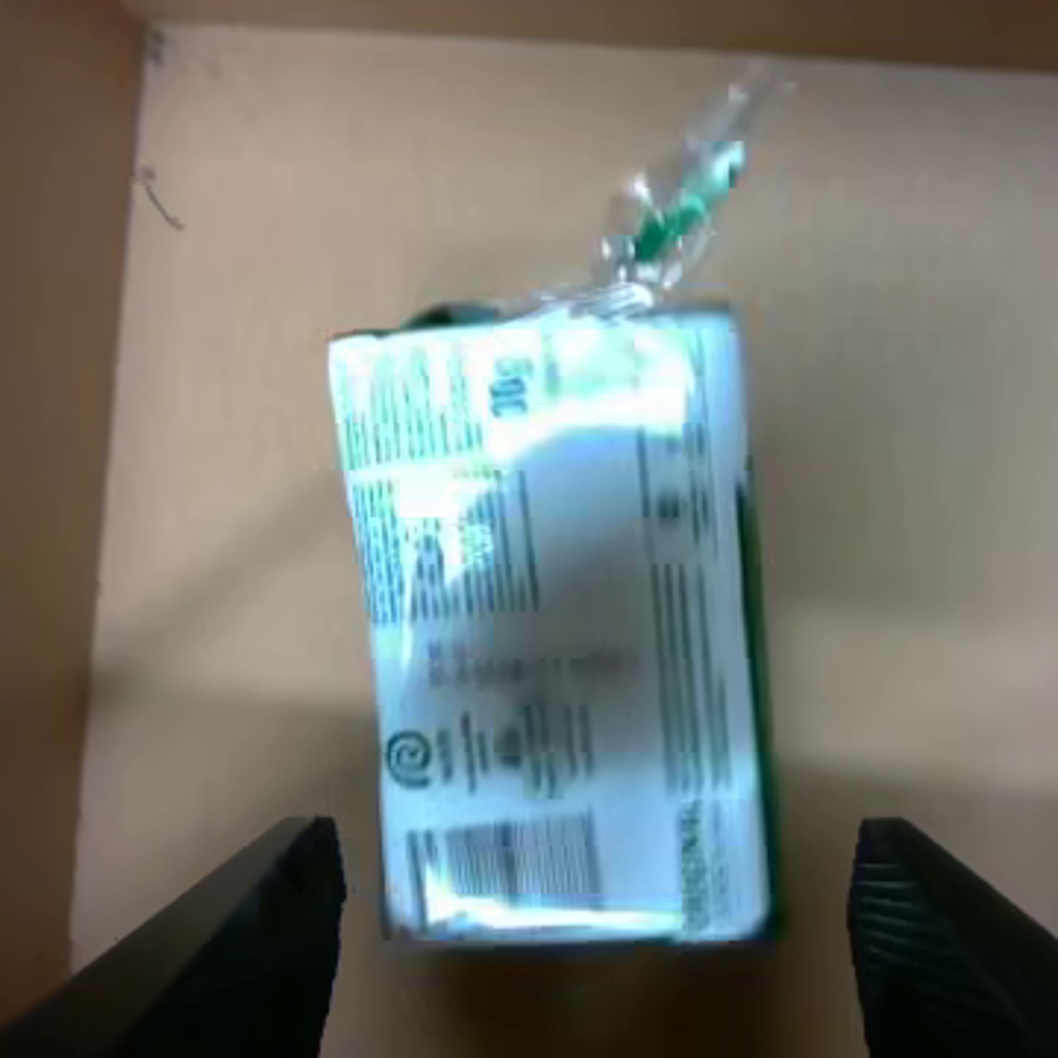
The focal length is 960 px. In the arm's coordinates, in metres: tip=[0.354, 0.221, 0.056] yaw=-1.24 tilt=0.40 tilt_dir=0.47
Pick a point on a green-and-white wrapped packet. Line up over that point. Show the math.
Green-and-white wrapped packet: at (562, 636)
Where the gripper would land: (593, 781)
Gap right in the picture ≈ -0.004 m
Gap up in the picture ≈ 0.018 m
Picture right, in the arm's axes = (cos(yaw), sin(yaw)) = (cos(-1.24), sin(-1.24)) = (0.325, -0.946)
Picture up, in the arm's axes = (-sin(yaw), cos(yaw)) = (0.946, 0.325)
Move = gap right * picture right + gap up * picture up = -0.004 * (0.325, -0.946) + 0.018 * (0.946, 0.325) = (0.016, 0.010) m
New position = tip + move = (0.354, 0.221) + (0.016, 0.010) = (0.370, 0.231) m
Distance to move = sqrt(0.016^2 + 0.010^2) = 0.019 m
Lined up before moving (within 0.02 m)? 0.019 < 0.02, so yes
